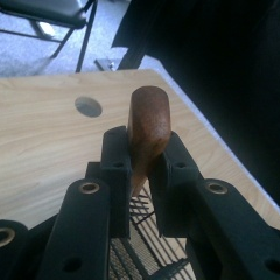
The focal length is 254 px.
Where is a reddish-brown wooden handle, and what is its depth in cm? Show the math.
Location: (148, 132)
Opposite edges: (129, 141), (169, 139)
Size in pixels = √((169 − 129)² + (141 − 139)²) = 40 px
Real size ≈ 1.3 cm
Distance from the camera = focal length × real size / size in pixels = 254 × 1.3 / 40 = 8.3 cm
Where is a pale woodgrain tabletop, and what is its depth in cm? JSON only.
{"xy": [12, 145], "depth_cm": 33.4}
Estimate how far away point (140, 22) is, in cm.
141.0
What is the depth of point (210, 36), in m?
1.37
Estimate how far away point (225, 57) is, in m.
1.32
